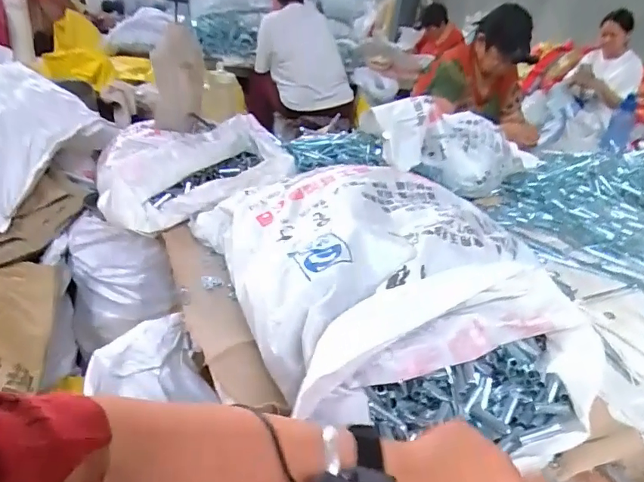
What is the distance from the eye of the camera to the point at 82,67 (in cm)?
127.4

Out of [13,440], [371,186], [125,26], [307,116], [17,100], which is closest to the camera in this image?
[13,440]

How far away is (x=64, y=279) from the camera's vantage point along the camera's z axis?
97.0 cm

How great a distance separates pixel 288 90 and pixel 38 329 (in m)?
1.758

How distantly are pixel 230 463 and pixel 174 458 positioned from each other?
3.6cm

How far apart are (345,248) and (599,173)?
48.19 inches

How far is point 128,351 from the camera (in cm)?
73.4

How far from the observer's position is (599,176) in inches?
56.19

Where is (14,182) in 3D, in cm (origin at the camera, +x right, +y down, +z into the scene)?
(-58.3, -11.1, 91.7)

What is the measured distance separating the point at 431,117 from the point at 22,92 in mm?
884

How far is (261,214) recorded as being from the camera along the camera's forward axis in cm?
71.1

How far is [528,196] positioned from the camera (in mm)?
1268

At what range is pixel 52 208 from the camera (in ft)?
3.267

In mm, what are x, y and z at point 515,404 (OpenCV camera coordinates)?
(209, 177, 526)

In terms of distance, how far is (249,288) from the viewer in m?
0.618

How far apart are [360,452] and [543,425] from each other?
22.9 centimetres

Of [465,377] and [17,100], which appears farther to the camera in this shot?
[17,100]

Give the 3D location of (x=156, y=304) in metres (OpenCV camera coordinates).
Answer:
(-0.342, 0.132, 1.005)

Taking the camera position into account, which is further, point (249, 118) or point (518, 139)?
point (518, 139)

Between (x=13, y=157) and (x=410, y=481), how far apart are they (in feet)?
2.992

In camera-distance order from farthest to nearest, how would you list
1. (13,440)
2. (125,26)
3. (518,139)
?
(125,26) > (518,139) > (13,440)

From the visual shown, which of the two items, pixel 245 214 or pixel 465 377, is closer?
pixel 465 377

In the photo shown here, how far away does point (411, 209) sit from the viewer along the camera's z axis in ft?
2.228
